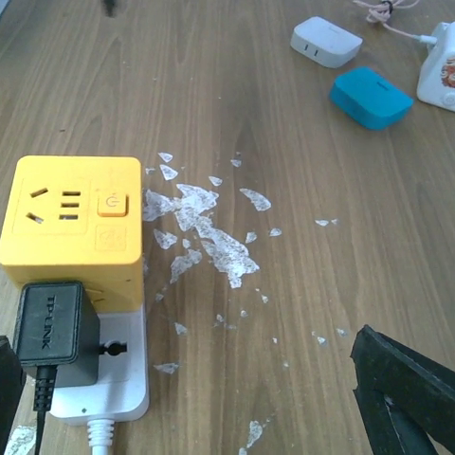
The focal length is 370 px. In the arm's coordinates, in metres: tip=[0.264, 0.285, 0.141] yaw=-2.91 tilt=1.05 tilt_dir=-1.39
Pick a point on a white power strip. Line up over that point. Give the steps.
White power strip: at (118, 398)
Spot straight below the gripper: (167, 419)
Offset right in the picture ≈ -0.025 m
Offset up in the picture ≈ 0.006 m
Picture right, in the arm's axes = (cos(yaw), sin(yaw)) = (cos(-2.91), sin(-2.91)) = (-0.973, -0.230)
Picture up, in the arm's axes = (-sin(yaw), cos(yaw)) = (0.230, -0.973)
Move = offset right * picture right + offset up * picture up = -0.025 * (-0.973, -0.230) + 0.006 * (0.230, -0.973) = (0.026, 0.000) m
Goal = tip + move = (0.264, 0.285) + (0.026, 0.000) = (0.290, 0.285) m
Length of the move = sqrt(0.026^2 + 0.000^2) = 0.026 m
Lined up before moving (within 0.02 m)? 0.026 >= 0.02, so no
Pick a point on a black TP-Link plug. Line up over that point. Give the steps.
Black TP-Link plug: at (56, 338)
Spot straight below the gripper: (167, 419)
Offset right in the picture ≈ -0.047 m
Offset up in the picture ≈ 0.019 m
Picture right, in the arm's axes = (cos(yaw), sin(yaw)) = (cos(-2.91), sin(-2.91)) = (-0.973, -0.230)
Picture up, in the arm's axes = (-sin(yaw), cos(yaw)) = (0.230, -0.973)
Move = offset right * picture right + offset up * picture up = -0.047 * (-0.973, -0.230) + 0.019 * (0.230, -0.973) = (0.050, -0.008) m
Goal = tip + move = (0.264, 0.285) + (0.050, -0.008) = (0.314, 0.277) m
Length of the move = sqrt(0.050^2 + (-0.008)^2) = 0.051 m
Lined up before moving (within 0.02 m)? 0.051 >= 0.02, so no
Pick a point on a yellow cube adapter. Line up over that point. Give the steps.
Yellow cube adapter: at (73, 217)
Spot straight below the gripper: (167, 419)
Offset right in the picture ≈ -0.046 m
Offset up in the picture ≈ 0.068 m
Picture right, in the arm's axes = (cos(yaw), sin(yaw)) = (cos(-2.91), sin(-2.91)) = (-0.973, -0.230)
Picture up, in the arm's axes = (-sin(yaw), cos(yaw)) = (0.230, -0.973)
Move = offset right * picture right + offset up * picture up = -0.046 * (-0.973, -0.230) + 0.068 * (0.230, -0.973) = (0.060, -0.056) m
Goal = tip + move = (0.264, 0.285) + (0.060, -0.056) = (0.324, 0.229) m
Length of the move = sqrt(0.060^2 + (-0.056)^2) = 0.082 m
Lined up before moving (within 0.02 m)? 0.082 >= 0.02, so no
